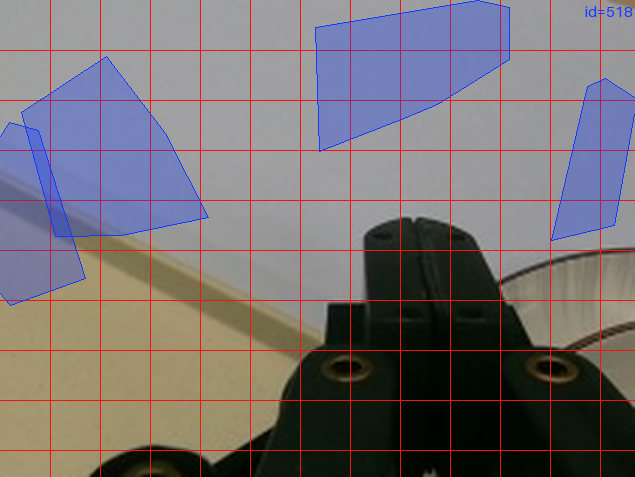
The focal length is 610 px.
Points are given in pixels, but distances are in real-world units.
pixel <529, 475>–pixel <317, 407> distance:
0.025 m.
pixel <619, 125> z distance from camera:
0.251 m.
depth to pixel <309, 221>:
0.228 m.
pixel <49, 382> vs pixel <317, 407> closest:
Pixel <317, 407>.
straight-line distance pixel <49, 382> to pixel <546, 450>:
0.172 m.
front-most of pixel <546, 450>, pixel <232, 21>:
Pixel <546, 450>.
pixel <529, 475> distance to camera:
0.066 m.
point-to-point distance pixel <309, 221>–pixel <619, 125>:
0.139 m.
